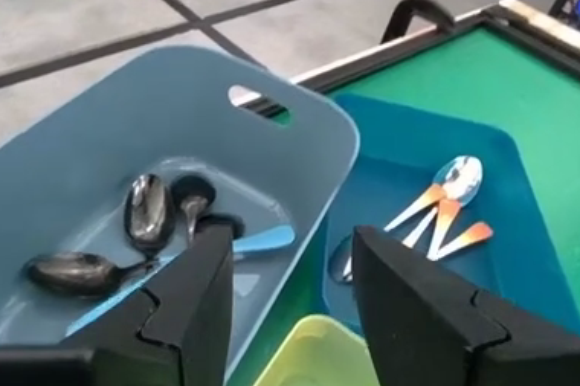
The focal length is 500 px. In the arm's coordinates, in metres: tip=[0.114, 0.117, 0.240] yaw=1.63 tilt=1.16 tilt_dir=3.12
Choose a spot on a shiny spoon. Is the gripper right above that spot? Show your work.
Shiny spoon: pixel (75, 273)
Spot straight below the gripper: below the picture
Gap right in the picture ≈ -0.095 m
Gap up in the picture ≈ 0.128 m
Picture right, in the arm's axes = (cos(yaw), sin(yaw)) = (cos(1.63), sin(1.63)) = (-0.059, 0.998)
Picture up, in the arm's axes = (-sin(yaw), cos(yaw)) = (-0.998, -0.059)
Move = gap right × picture right + gap up × picture up = -0.095 × (-0.059, 0.998) + 0.128 × (-0.998, -0.059) = (-0.122, -0.102) m
Target = tip + move = (0.114, 0.117) + (-0.122, -0.102) = (-0.008, 0.015) m
Distance to move = √((-0.122)² + (-0.102)²) = 0.159 m
Lined up (within 0.02 m)? 0.159 ≥ 0.02, so no
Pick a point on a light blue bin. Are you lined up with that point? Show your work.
Light blue bin: pixel (31, 203)
Spot straight below the gripper: below the picture
Gap right in the picture ≈ -0.126 m
Gap up in the picture ≈ 0.153 m
Picture right, in the arm's axes = (cos(yaw), sin(yaw)) = (cos(1.63), sin(1.63)) = (-0.059, 0.998)
Picture up, in the arm's axes = (-sin(yaw), cos(yaw)) = (-0.998, -0.059)
Move = gap right × picture right + gap up × picture up = -0.126 × (-0.059, 0.998) + 0.153 × (-0.998, -0.059) = (-0.145, -0.135) m
Target = tip + move = (0.114, 0.117) + (-0.145, -0.135) = (-0.031, -0.018) m
Distance to move = √((-0.145)² + (-0.135)²) = 0.198 m
Lined up (within 0.02 m)? 0.198 ≥ 0.02, so no
